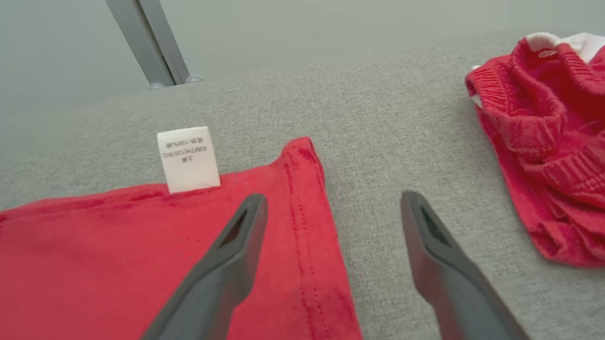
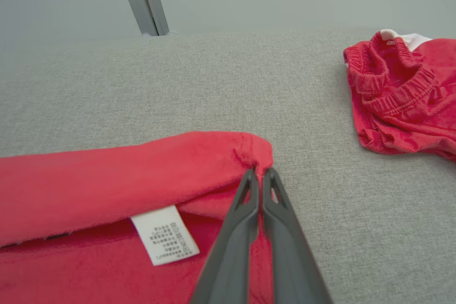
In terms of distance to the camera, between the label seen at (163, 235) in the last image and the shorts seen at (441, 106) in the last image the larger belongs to the shorts.
